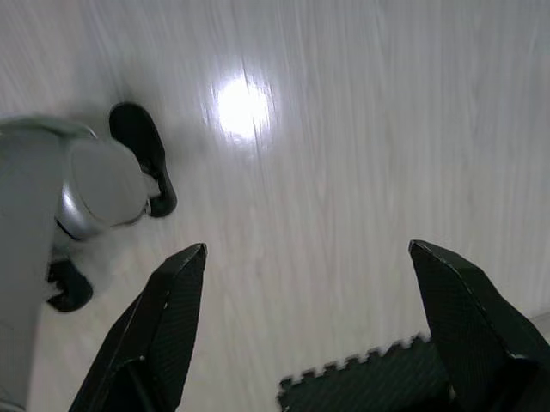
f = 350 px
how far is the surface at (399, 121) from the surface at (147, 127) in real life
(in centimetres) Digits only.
43.7
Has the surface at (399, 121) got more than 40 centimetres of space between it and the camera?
yes
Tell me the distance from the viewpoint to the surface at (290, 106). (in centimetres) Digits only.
59.8
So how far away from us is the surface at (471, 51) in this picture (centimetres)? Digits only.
61.9
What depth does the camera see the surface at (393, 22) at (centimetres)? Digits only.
57.9
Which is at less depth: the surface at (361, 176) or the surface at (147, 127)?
surface at (147, 127)
